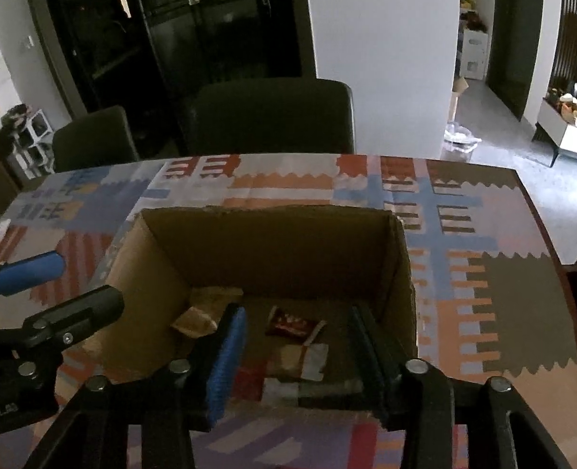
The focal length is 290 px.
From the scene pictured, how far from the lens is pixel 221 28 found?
1.078 meters

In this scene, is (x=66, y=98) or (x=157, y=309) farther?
(x=66, y=98)

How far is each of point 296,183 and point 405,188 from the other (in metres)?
0.180

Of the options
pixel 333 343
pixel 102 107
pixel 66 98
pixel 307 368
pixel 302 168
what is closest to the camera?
pixel 307 368

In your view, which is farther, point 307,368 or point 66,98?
point 66,98

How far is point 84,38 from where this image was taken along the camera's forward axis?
3.869 ft

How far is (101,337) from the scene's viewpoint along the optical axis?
18.9 cm

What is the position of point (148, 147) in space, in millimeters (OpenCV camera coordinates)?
(-938, -579, 1743)

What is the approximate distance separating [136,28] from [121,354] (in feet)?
5.137

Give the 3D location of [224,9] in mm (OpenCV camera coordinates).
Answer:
(-295, -997, 1001)

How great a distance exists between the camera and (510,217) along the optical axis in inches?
14.61

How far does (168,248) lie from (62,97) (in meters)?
1.874

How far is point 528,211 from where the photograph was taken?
1.216ft

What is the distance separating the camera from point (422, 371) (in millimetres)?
73

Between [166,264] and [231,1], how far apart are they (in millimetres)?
1250

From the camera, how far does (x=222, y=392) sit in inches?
3.00

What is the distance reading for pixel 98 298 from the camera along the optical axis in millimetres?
109

